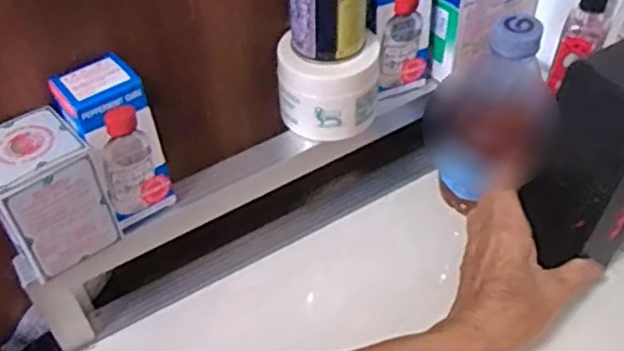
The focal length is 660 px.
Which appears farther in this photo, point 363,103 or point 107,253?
point 363,103

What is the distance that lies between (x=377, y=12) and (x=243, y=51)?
94 mm

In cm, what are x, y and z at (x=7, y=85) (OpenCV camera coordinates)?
(-17.6, -5.2, 37.2)

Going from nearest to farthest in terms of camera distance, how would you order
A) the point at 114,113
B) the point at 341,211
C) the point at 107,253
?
the point at 114,113 → the point at 107,253 → the point at 341,211

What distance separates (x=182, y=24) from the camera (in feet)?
1.392

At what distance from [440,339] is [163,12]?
10.28 inches

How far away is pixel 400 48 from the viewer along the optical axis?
0.481 m

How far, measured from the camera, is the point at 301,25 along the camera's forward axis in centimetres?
43.0

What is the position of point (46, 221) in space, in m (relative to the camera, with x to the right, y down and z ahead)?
(-0.151, 0.026, 0.364)

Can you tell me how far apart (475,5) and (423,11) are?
0.113 ft

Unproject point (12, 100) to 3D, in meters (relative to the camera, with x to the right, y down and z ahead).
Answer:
(-0.175, -0.044, 0.378)

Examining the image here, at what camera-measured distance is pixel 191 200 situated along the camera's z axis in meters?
0.440

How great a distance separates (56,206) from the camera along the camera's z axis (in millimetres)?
362

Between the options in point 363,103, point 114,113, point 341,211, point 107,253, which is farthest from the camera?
point 341,211

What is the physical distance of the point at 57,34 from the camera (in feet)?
1.227

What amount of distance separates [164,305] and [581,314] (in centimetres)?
30.2

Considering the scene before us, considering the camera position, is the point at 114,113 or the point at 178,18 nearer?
the point at 114,113

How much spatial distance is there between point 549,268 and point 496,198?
0.056m

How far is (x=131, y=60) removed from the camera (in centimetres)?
41.5

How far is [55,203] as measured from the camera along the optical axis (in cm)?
36.1

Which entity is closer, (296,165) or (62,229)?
(62,229)

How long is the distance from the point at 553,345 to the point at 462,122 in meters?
0.171

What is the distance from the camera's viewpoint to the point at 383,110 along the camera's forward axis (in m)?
0.492
